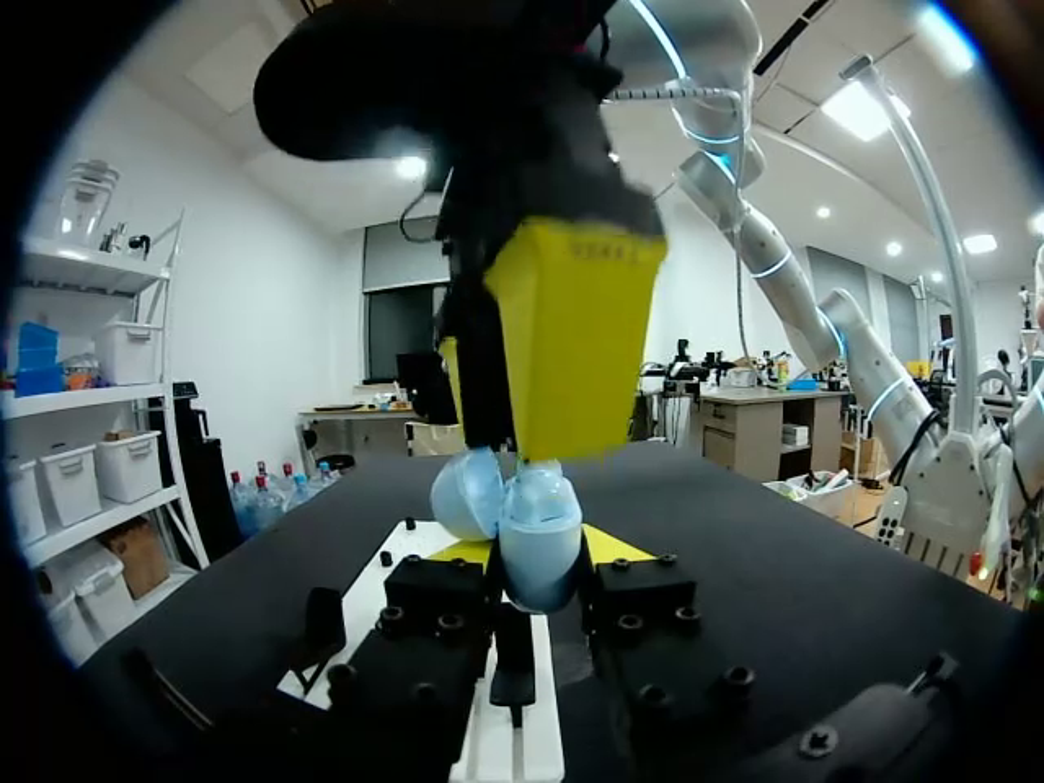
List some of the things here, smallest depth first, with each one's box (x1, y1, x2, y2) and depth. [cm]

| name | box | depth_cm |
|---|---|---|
| clear plastic bottle | [251, 475, 282, 532] | 123.7 |
| clear plastic bottle | [284, 475, 313, 512] | 135.4 |
| clear plastic bottle | [272, 462, 295, 501] | 139.4 |
| clear plastic bottle | [310, 462, 339, 494] | 157.7 |

